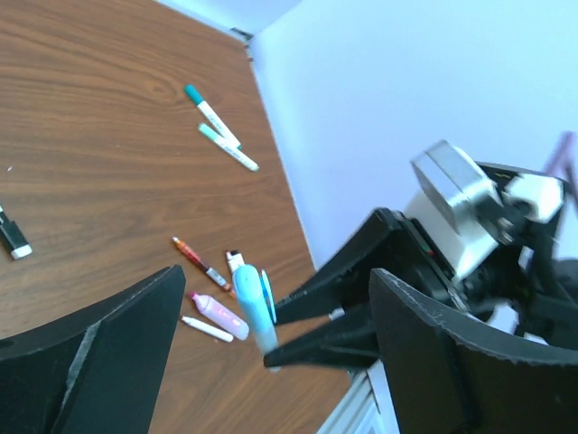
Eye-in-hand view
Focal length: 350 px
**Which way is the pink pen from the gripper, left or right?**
left

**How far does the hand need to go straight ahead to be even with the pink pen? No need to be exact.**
~129 millimetres

